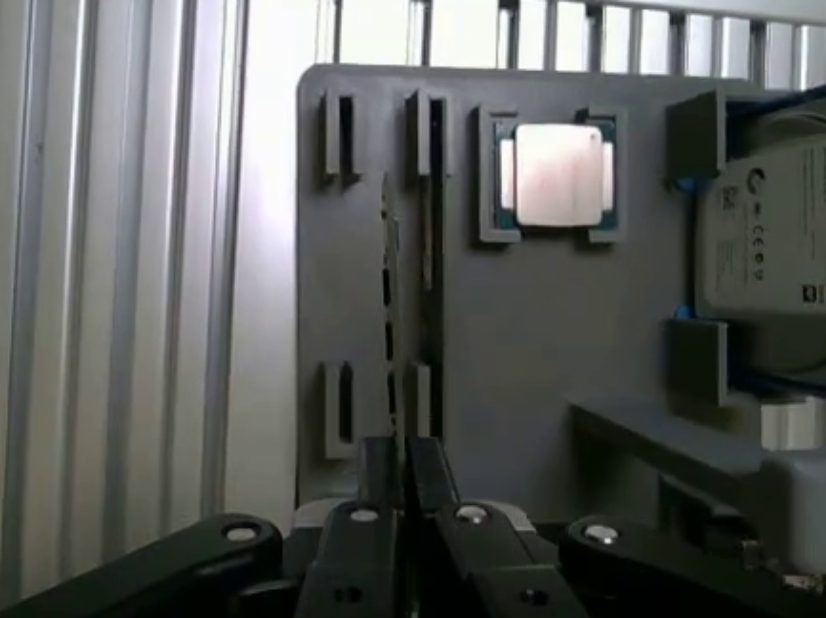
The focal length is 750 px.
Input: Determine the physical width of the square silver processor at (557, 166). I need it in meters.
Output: 0.049 m
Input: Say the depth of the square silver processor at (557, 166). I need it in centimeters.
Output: 31.3 cm
